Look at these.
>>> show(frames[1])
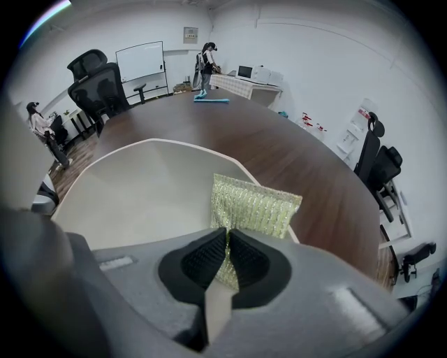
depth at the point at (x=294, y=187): 8.9in
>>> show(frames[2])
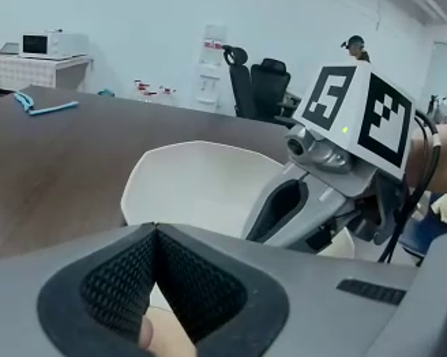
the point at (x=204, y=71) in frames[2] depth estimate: 91.9in
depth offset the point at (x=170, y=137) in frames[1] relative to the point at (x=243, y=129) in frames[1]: -2.2in
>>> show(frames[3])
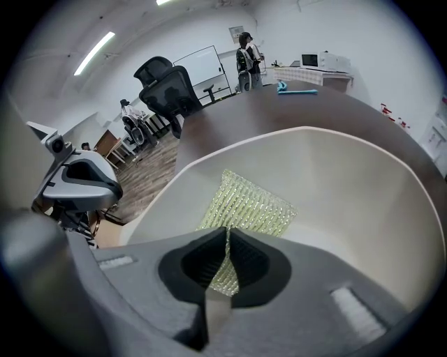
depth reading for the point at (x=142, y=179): 76.4in
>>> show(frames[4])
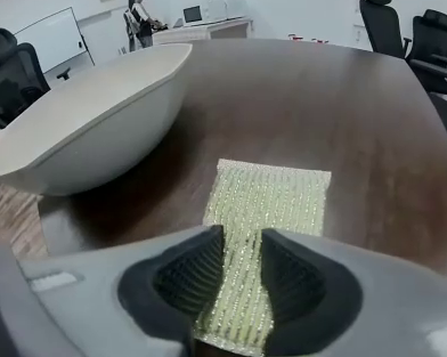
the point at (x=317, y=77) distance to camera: 11.1in
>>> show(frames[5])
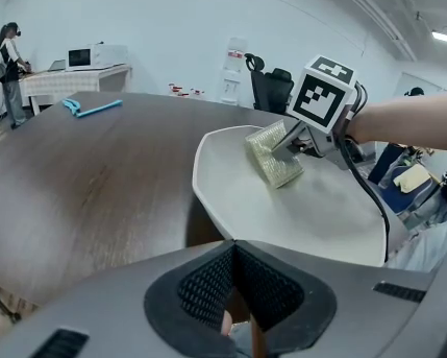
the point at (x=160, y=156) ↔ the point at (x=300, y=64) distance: 122.8in
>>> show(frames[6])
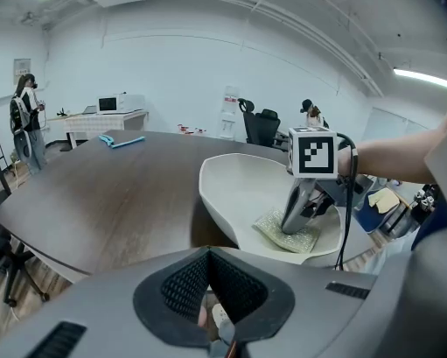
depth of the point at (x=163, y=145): 22.7in
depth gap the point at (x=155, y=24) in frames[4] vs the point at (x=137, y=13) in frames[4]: 12.2in
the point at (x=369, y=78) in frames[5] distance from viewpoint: 95.9in
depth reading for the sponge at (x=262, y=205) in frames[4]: 5.5in
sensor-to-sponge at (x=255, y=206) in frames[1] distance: 4.3in
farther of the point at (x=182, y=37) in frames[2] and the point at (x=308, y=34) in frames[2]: the point at (x=308, y=34) in frames[2]
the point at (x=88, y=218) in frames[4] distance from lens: 7.0in
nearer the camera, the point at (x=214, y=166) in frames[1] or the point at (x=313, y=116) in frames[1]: the point at (x=214, y=166) in frames[1]
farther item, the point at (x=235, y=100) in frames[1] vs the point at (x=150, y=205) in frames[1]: the point at (x=235, y=100) in frames[1]
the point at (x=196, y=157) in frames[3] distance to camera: 11.3in
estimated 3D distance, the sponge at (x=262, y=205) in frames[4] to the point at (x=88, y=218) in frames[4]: 7.5in
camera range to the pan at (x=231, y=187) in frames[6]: 14.2in
